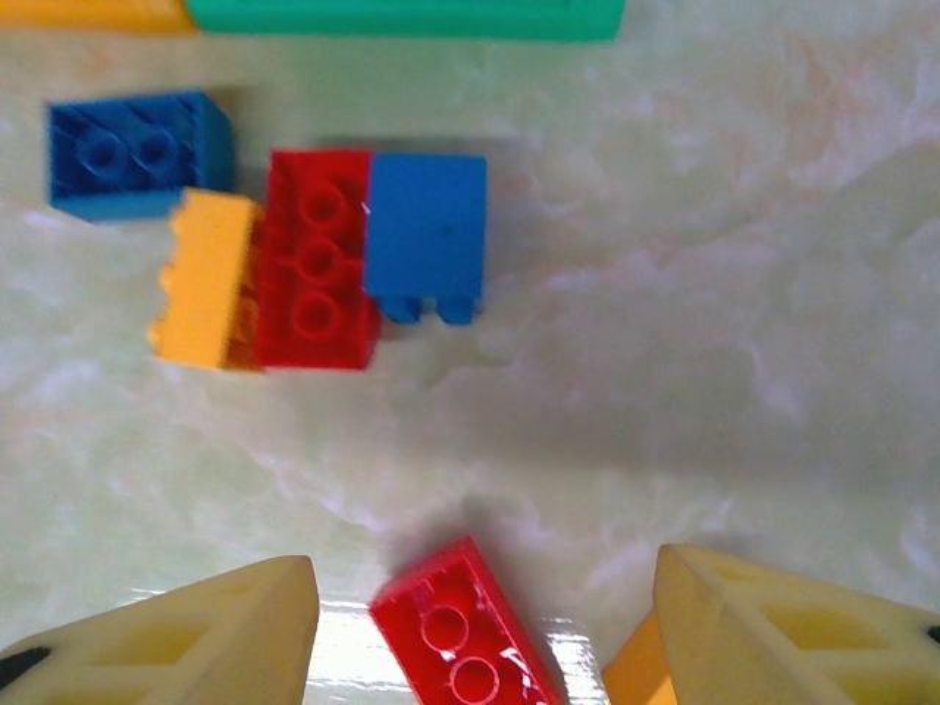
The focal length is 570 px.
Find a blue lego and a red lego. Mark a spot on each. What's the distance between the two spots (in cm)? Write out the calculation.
Blue lego: pixel (125, 154), depth ~ 17.1 cm
Red lego: pixel (317, 319), depth ~ 16.5 cm
Difference in the image plane ~ 7.8 cm
Depth difference = 17.1 - 16.5 = 0.6 cm
Total distance = sqrt(difference in the image plane**2 + depth difference**2) = sqrt(7.8**2 + 0.6**2) = 7.8 cm
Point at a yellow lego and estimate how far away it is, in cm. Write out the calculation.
Position in the image: (207, 326)
Edge pixels: (202, 366), (209, 193)
Size in pixels = sqrt((209 - 202)**2 + (366 - 193)**2) = 173 px
Physical size ~ 4.8 cm
Distance from the camera = focal length * physical size / size in pixels = 570 * 4.8 / 173 = 15.8 cm
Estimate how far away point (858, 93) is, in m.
0.182
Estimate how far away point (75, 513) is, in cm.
18.4
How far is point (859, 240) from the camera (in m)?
0.179
